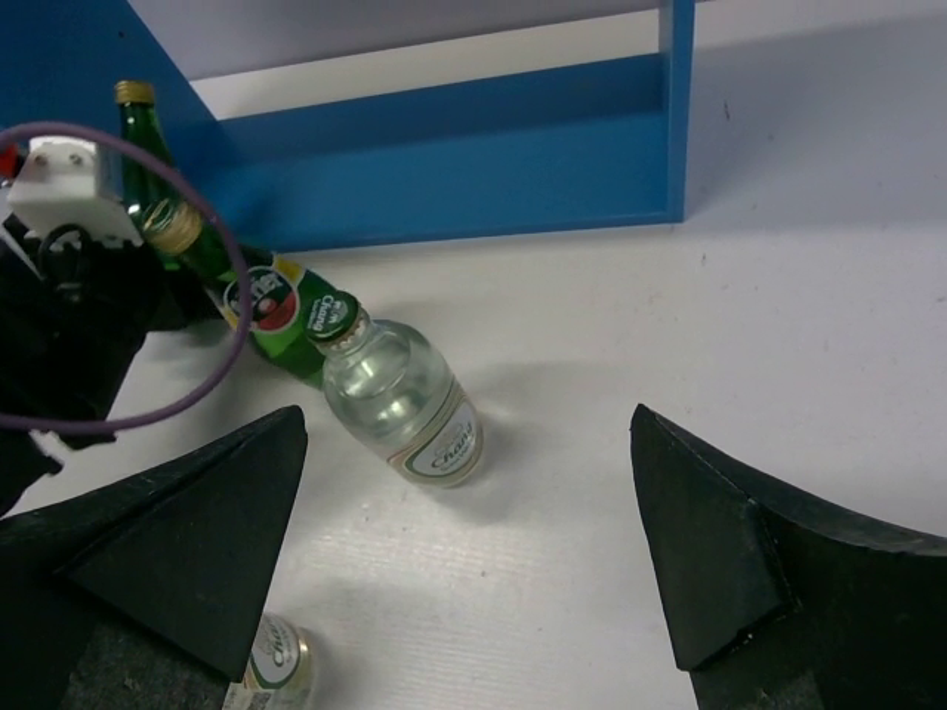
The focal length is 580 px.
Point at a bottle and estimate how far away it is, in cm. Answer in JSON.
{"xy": [392, 391], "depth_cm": 28.3}
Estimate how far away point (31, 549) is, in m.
0.063
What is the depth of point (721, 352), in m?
0.381
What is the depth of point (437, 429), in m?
0.308
